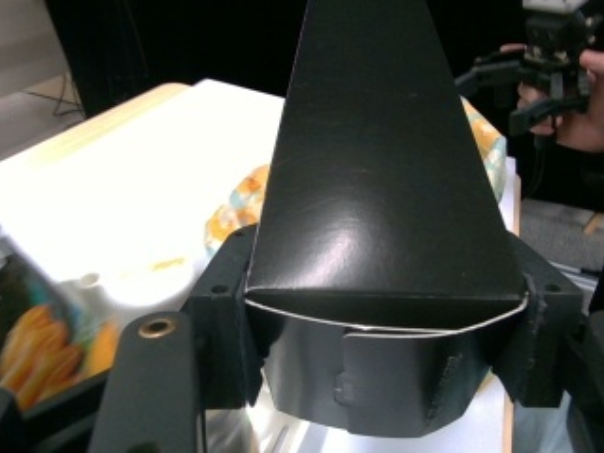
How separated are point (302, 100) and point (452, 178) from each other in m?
0.054

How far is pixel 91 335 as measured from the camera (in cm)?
24.4

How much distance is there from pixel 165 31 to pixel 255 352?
1.579m

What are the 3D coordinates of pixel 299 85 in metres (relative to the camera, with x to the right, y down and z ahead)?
(-0.001, -0.046, 0.133)

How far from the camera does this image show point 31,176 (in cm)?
45.3

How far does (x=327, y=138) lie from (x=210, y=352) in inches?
2.30

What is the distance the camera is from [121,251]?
0.375 metres

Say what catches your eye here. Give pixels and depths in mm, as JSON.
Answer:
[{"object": "black box", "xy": [372, 161], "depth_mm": 96}]

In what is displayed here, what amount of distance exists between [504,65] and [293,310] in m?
0.443

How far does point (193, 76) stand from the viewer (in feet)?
4.979

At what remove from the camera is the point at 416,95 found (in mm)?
124

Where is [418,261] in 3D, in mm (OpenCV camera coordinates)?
(22, 7, 76)

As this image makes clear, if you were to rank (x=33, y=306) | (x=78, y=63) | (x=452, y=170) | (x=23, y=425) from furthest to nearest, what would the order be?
(x=78, y=63) > (x=33, y=306) > (x=452, y=170) > (x=23, y=425)

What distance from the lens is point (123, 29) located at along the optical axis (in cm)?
135.1

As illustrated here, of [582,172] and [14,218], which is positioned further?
[582,172]

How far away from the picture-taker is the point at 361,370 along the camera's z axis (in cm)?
7.6

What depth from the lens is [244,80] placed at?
1441 millimetres

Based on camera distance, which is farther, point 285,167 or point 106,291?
point 106,291
